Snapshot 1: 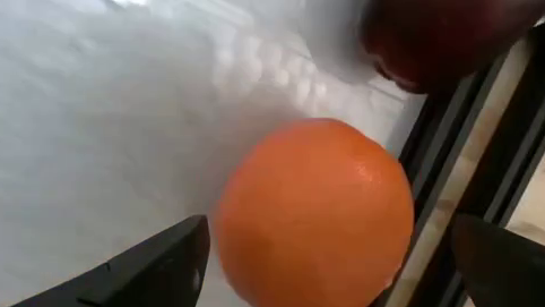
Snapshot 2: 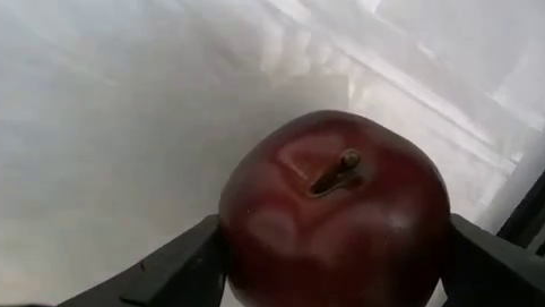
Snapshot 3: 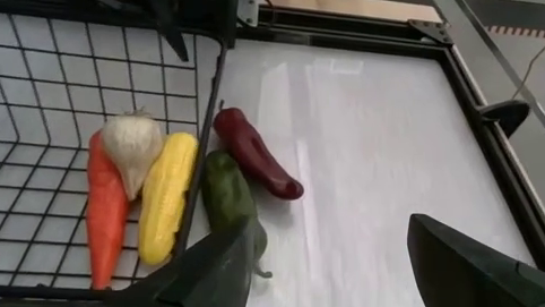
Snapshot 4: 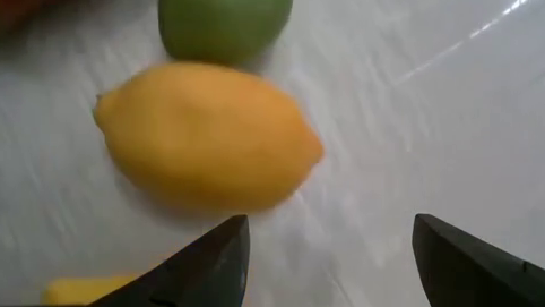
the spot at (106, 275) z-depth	15.4 cm.
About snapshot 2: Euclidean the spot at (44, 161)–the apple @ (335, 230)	12.4 cm.
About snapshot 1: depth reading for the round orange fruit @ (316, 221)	12.6 cm.
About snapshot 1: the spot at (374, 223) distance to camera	13.1 cm.
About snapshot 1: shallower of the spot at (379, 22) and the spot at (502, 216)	The spot at (379, 22).
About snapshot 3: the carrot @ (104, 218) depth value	29.7 cm.
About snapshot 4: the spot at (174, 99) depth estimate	12.4 cm.
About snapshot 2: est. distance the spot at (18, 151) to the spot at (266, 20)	10.9 cm.
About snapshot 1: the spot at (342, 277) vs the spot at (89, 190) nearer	The spot at (342, 277).
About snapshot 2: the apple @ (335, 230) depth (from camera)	8.2 cm.
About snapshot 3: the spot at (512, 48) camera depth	262.6 cm.
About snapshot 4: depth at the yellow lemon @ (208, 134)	12.5 cm.
